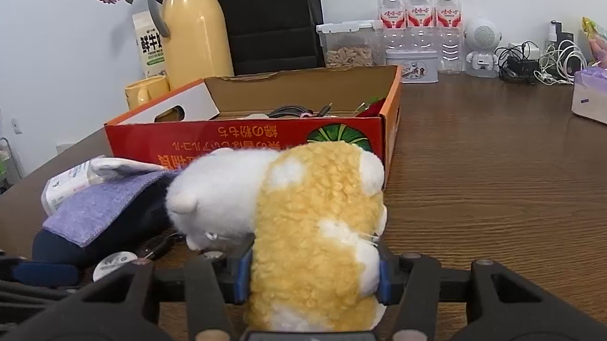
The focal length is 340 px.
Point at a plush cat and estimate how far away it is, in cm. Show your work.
Pixel: (321, 213)
Endpoints: (256, 235), (374, 238)
Apparent span = √((374 - 256)² + (238 - 235)²) = 118 px
True span ≈ 4.3 cm
Distance = focal length × true span / apparent span = 340 × 4.3 / 118 = 12.4 cm
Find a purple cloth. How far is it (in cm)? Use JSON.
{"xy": [91, 209], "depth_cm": 22.6}
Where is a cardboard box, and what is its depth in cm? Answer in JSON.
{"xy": [206, 109], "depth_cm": 53.9}
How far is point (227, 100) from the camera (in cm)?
55.0
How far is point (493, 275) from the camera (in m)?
0.08
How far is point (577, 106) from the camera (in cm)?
39.7
